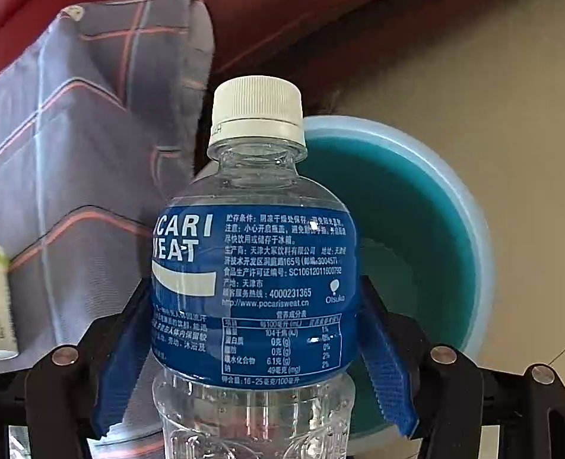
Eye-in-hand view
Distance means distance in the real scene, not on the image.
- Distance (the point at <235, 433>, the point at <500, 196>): 662 mm
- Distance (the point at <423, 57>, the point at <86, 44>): 677 mm
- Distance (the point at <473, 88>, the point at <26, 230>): 796 mm
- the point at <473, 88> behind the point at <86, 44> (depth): 301 mm
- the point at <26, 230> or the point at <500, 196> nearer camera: the point at <26, 230>
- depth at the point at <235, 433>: 89 mm
